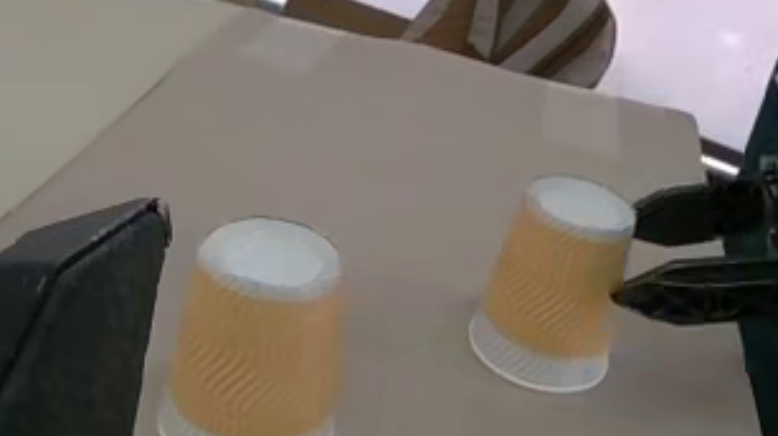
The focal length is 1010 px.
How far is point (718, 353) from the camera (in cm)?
51.5
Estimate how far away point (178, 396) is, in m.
0.382
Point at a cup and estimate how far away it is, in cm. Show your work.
Pixel: (541, 328)
Edges: (530, 389), (570, 177)
Span in the image = sqrt((570 - 530)^2 + (389 - 177)^2) = 216 px
Real span: about 10.1 cm
Distance = focal length * real span / span in the image = 1010 * 10.1 / 216 = 47.2 cm
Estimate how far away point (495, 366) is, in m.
0.472
